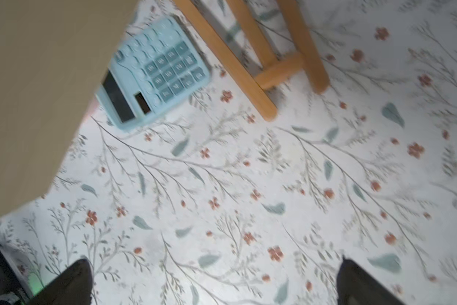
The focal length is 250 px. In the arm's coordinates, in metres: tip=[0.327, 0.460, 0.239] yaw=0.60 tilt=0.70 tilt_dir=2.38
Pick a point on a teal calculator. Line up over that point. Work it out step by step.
Teal calculator: pixel (159, 69)
Going straight down, the gripper lands at: (250, 219)
Offset right in the picture ~ -0.121 m
Offset up in the picture ~ 0.187 m
Picture right, in the arm's axes = (cos(yaw), sin(yaw)) = (cos(0.60), sin(0.60)) = (0.825, 0.565)
Picture up, in the arm's axes = (-sin(yaw), cos(yaw)) = (-0.565, 0.825)
Move = offset right * picture right + offset up * picture up = -0.121 * (0.825, 0.565) + 0.187 * (-0.565, 0.825) = (-0.205, 0.086) m
Goal = tip + move = (0.327, 0.460) + (-0.205, 0.086) = (0.122, 0.546) m
Length of the move = sqrt((-0.205)**2 + 0.086**2) = 0.222 m
Lined up already (within 0.02 m)? 0.222 >= 0.02, so no
